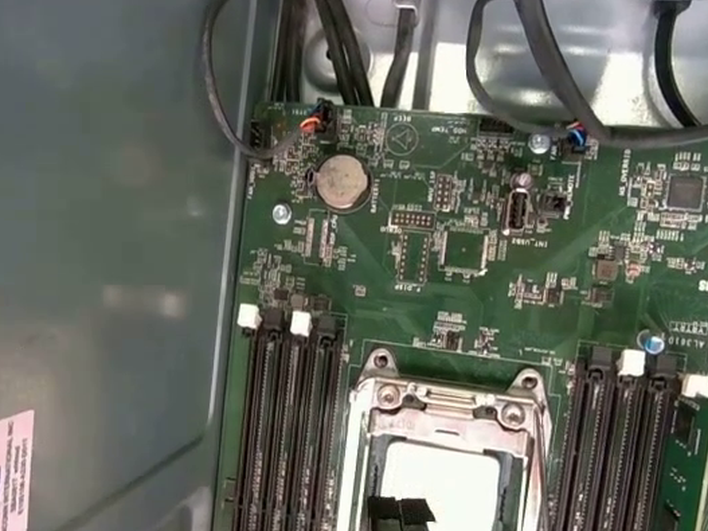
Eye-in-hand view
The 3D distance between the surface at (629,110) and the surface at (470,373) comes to 5 inches.
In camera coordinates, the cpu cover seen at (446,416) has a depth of 8 inches.
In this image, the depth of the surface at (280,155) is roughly 8 inches.
